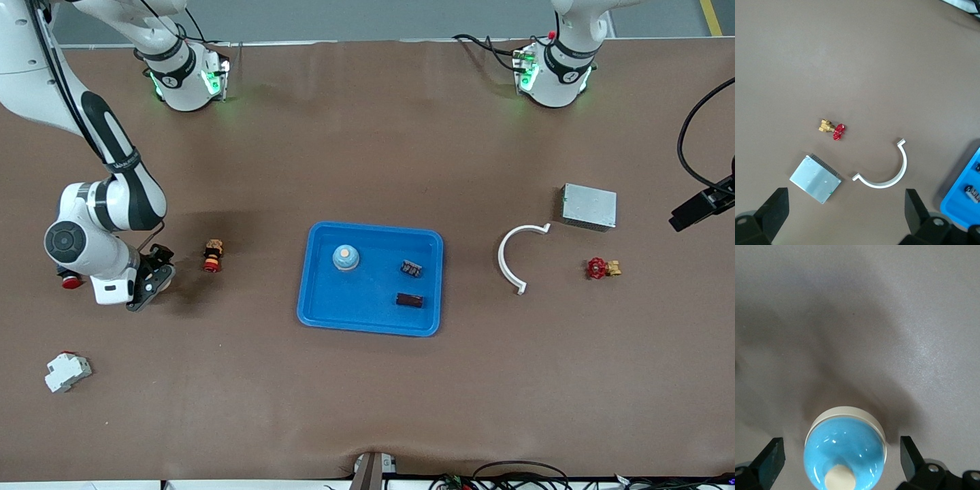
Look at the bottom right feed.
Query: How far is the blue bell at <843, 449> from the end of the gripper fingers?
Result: About 44 mm
